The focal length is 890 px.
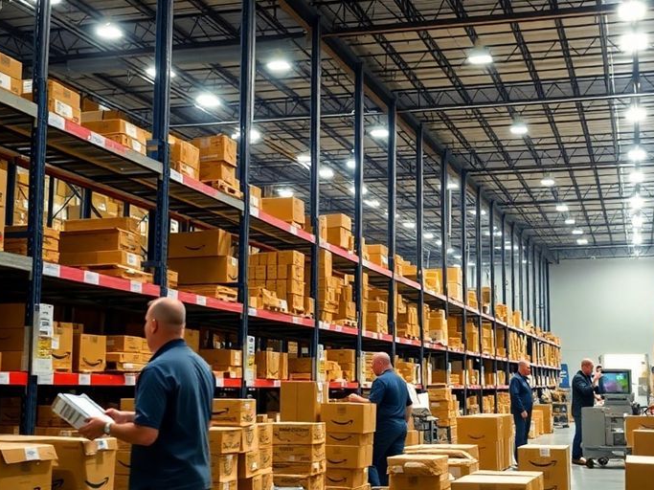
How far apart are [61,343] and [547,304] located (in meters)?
35.3

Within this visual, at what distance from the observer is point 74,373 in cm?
697

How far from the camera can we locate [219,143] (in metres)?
9.44

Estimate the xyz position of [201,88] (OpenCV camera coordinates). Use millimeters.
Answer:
(-2630, -3291, 18777)

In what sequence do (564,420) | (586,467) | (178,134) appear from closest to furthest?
(586,467), (178,134), (564,420)

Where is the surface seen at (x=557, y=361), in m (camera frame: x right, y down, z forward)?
(9.95, 5.02, 37.77)

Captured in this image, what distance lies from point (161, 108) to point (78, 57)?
27.2 feet

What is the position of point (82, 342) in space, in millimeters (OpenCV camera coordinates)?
(-1927, 768, 7107)

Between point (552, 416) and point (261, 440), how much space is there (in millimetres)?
20699

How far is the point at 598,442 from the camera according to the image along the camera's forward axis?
15931mm

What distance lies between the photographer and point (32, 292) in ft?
21.1

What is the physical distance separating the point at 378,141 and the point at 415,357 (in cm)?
614

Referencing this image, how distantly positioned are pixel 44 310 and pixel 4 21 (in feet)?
35.0

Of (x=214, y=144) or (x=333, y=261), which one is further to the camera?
(x=333, y=261)

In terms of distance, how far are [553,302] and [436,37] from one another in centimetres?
3048

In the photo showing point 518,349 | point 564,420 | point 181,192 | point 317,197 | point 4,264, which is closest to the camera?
point 4,264

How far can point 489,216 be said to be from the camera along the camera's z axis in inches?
1122

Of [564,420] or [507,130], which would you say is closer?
[507,130]

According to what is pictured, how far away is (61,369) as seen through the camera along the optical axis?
6850 mm

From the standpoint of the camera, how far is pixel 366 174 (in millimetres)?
26708

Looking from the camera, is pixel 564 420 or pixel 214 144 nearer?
pixel 214 144

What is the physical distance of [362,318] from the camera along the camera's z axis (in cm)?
1330

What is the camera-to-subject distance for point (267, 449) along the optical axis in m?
8.10
